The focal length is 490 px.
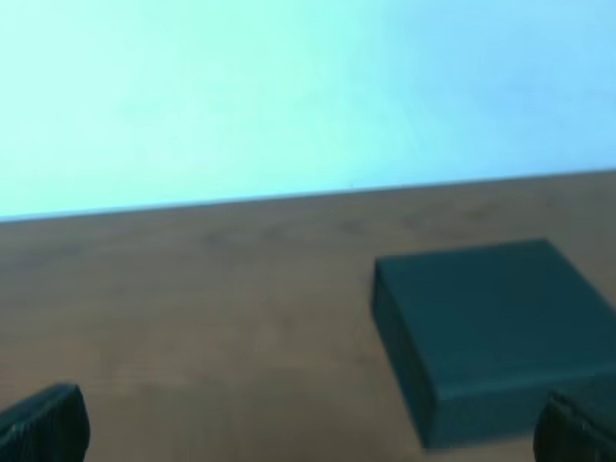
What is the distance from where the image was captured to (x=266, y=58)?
2.282 ft

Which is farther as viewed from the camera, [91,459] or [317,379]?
[317,379]

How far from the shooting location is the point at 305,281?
0.616 meters

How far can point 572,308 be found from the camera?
457 millimetres

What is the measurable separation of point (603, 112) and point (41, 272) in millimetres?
897

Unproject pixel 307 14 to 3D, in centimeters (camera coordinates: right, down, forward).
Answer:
(-0.1, -29.6, 67.3)

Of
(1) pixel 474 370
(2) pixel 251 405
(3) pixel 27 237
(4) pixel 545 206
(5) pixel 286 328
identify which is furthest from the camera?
(4) pixel 545 206

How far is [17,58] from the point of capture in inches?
25.61

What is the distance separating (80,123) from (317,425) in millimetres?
539

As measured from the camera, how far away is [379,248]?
67.2 centimetres

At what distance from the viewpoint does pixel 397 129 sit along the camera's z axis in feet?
2.558

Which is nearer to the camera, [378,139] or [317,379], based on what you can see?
[317,379]

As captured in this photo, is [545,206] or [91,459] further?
[545,206]

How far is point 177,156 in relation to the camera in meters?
0.752

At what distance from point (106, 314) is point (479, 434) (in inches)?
16.55

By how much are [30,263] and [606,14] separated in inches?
35.38

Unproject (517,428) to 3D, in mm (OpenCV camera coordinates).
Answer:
(185, 174, 429)

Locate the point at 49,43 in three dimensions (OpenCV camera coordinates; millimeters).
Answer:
(-342, -248, 647)

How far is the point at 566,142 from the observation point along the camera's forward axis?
83.7 cm

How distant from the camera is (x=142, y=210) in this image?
76.1 cm

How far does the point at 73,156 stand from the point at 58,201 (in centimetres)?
8.4

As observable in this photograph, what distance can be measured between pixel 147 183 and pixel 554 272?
0.583 metres

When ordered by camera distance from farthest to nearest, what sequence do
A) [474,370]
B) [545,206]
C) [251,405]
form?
[545,206] → [251,405] → [474,370]
